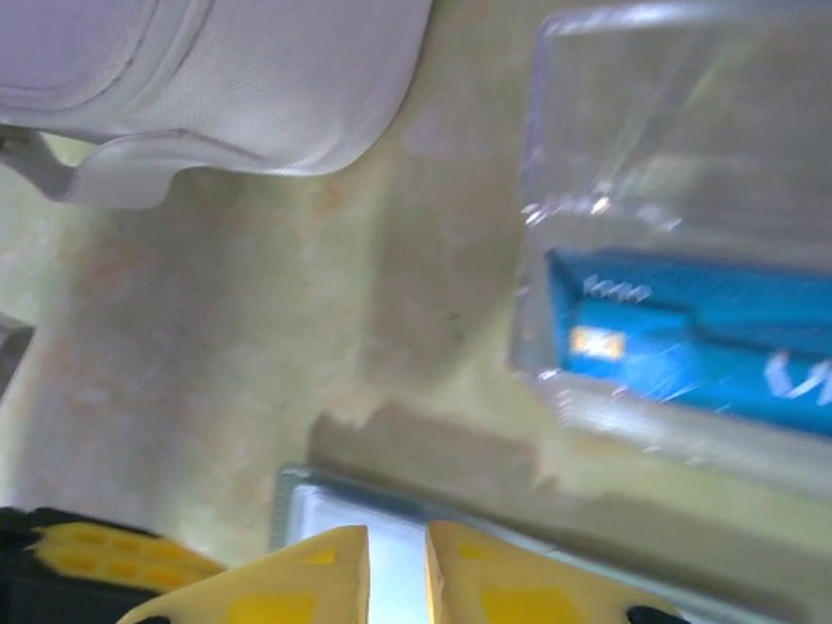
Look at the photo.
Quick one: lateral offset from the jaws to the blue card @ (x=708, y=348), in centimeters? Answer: right: 6.2 centimeters
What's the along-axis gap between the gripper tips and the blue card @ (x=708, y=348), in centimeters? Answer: 3.2 centimeters
